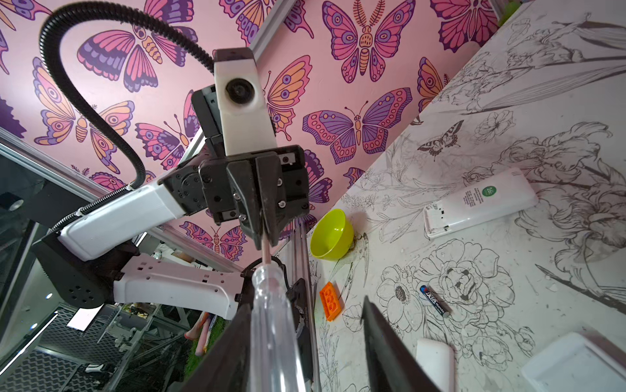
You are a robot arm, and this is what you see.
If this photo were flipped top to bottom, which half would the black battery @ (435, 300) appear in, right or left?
Right.

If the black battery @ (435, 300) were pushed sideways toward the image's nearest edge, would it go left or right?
Right.

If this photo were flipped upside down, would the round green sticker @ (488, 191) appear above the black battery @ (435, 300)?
No.

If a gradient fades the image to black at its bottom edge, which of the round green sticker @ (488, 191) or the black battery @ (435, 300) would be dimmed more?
The black battery.

